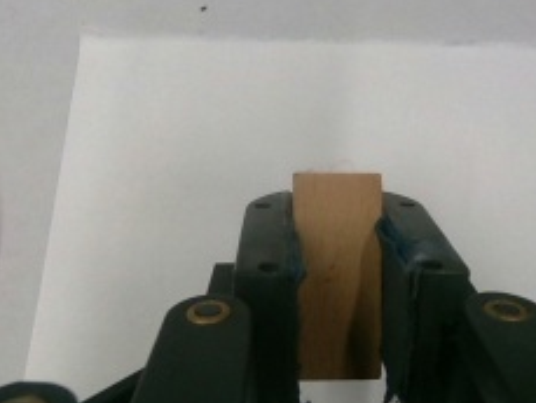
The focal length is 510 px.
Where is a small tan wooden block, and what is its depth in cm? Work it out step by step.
Pixel: (335, 197)
Edges: (337, 174), (337, 378)
Size in the image = 378 - 174 = 204 px
Real size ~ 4.0 cm
Distance = focal length * real size / size in the image = 510 * 4.0 / 204 = 10.0 cm
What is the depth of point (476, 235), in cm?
12.7
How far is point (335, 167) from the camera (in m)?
0.133
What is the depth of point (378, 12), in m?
0.137
